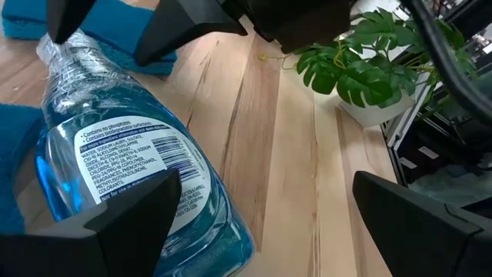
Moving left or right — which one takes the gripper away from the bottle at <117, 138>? right
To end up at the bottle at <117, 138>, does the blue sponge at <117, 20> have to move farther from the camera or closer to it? closer
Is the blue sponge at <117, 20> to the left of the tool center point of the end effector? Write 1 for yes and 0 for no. 1
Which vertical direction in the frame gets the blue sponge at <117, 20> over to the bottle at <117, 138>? down
